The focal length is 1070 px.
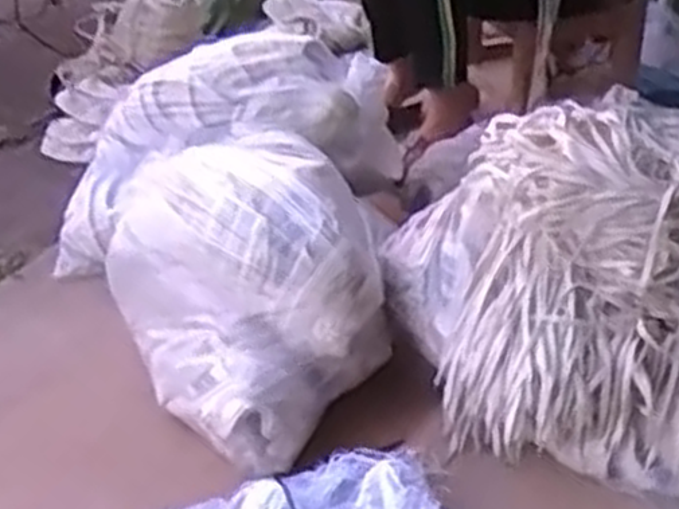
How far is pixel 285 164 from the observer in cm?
147.0

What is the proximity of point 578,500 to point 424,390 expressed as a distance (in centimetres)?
29.4

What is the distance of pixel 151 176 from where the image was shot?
1.573 m

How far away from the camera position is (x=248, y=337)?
4.384 feet

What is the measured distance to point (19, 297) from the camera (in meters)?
1.736

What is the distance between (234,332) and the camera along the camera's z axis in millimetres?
1342

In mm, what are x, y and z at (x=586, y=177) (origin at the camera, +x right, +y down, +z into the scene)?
(301, -93, 1293)

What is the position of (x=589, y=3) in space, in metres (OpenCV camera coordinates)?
(0.489, -0.491, 2.082)

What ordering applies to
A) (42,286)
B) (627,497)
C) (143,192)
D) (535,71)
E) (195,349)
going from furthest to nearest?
(535,71) > (42,286) > (143,192) > (195,349) > (627,497)

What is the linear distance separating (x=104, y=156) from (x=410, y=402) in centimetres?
67.1

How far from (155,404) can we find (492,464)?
453 mm

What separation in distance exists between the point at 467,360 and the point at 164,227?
1.474 ft

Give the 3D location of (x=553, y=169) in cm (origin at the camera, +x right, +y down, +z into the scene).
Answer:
(26.4, -10.4, 131.3)

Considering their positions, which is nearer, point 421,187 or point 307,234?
point 307,234

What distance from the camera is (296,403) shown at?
1.309m

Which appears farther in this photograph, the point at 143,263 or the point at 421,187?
the point at 421,187

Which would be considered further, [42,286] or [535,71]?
[535,71]

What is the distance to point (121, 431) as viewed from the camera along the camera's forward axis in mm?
1386

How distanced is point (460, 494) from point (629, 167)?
1.482 ft

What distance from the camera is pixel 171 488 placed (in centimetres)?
129.4

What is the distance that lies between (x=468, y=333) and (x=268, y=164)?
0.376m

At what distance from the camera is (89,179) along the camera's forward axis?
1801 millimetres

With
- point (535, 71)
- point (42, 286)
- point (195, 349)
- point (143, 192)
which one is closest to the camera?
point (195, 349)
